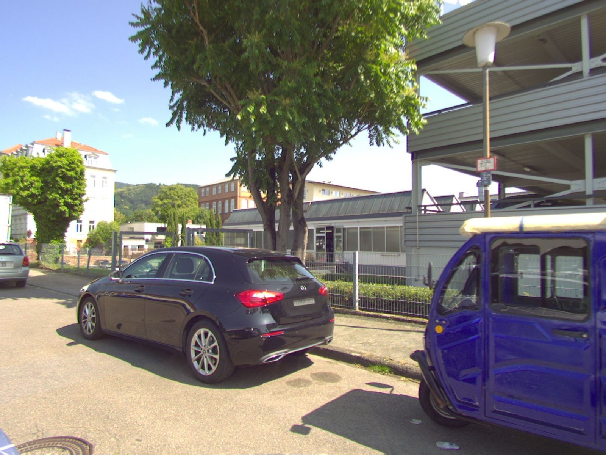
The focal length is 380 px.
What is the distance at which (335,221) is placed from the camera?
112 ft

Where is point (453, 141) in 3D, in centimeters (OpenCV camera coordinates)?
(471, -262, 1224)

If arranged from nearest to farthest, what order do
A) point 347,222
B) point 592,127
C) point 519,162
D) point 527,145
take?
point 592,127 < point 527,145 < point 519,162 < point 347,222

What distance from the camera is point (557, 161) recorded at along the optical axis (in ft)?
40.7

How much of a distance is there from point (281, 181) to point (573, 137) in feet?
25.0

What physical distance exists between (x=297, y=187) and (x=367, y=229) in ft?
64.9

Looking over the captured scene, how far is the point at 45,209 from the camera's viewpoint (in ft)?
54.2

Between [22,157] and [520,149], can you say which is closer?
[520,149]

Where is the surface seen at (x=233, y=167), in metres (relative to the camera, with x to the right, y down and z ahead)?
(-2.23, -1.88, 12.01)

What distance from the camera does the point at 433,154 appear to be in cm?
1280

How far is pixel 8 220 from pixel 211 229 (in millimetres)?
57618

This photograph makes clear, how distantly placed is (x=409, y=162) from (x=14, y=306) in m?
12.5

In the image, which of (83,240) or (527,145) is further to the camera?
(83,240)

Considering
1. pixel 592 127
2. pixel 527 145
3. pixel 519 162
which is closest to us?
pixel 592 127

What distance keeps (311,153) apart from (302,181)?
3.85ft

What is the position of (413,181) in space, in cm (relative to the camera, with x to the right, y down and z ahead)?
(376, -152, 1329)

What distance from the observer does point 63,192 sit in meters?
16.7

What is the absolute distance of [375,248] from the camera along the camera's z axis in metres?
30.8

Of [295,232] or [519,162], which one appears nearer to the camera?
[295,232]

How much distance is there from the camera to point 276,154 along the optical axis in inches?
364

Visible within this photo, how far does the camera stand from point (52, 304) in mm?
9950

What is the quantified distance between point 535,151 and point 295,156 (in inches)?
318

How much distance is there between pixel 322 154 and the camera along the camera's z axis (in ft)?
32.5
